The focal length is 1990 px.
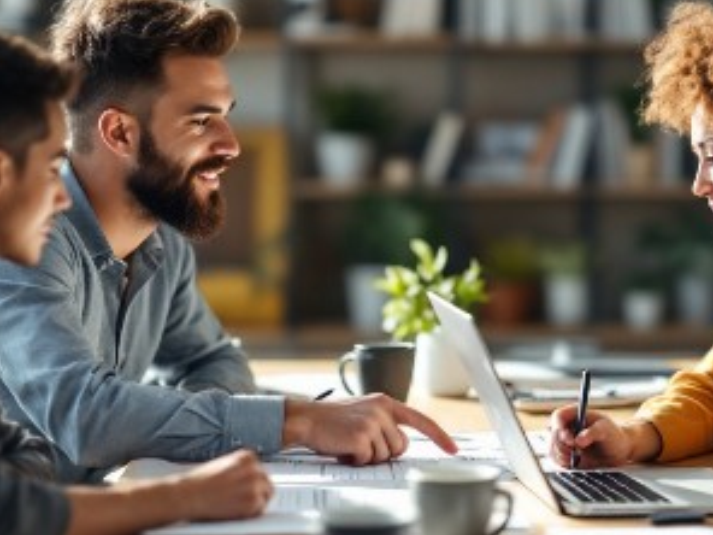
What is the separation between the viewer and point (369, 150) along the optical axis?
6.03m

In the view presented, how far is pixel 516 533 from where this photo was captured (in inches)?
73.4

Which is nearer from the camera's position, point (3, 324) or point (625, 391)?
point (3, 324)

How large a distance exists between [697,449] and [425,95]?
3.88 meters

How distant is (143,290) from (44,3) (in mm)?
3577

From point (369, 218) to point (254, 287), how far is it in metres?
0.41

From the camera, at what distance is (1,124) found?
187 centimetres

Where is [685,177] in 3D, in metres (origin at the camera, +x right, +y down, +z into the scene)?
(0.99, -0.27, 6.01)

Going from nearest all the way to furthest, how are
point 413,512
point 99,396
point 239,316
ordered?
point 413,512
point 99,396
point 239,316

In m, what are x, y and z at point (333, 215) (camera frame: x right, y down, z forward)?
(-0.07, -0.16, 6.25)

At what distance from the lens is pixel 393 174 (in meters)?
5.98

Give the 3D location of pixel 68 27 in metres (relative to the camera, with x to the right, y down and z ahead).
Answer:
(-0.39, -0.32, 2.70)

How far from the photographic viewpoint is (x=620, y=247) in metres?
6.27

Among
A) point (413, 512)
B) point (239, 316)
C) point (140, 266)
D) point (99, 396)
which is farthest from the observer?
point (239, 316)

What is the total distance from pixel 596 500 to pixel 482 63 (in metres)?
4.31

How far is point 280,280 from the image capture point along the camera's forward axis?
19.8ft

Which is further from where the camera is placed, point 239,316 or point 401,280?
point 239,316

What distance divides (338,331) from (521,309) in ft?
1.85

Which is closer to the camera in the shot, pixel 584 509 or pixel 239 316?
pixel 584 509

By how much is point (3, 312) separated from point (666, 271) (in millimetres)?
3896

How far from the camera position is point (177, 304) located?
2958mm

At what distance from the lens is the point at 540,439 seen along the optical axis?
2479 mm

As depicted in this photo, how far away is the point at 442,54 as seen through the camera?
624 cm
